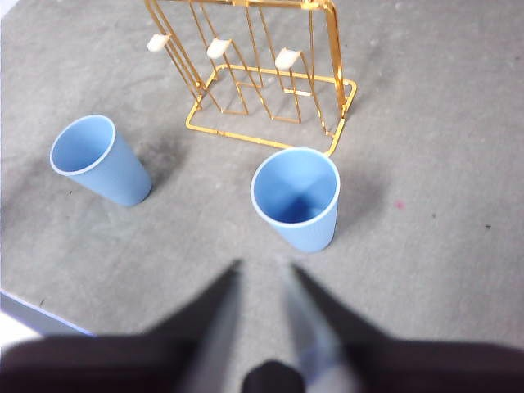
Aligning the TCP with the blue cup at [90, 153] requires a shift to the left.
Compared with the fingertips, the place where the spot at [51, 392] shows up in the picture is lower.
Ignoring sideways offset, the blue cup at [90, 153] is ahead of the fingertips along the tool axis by 35.0 centimetres.
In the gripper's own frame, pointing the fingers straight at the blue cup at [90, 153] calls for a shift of 22.8 centimetres to the left and 5.0 centimetres down.
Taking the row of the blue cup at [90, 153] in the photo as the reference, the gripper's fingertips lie below it.
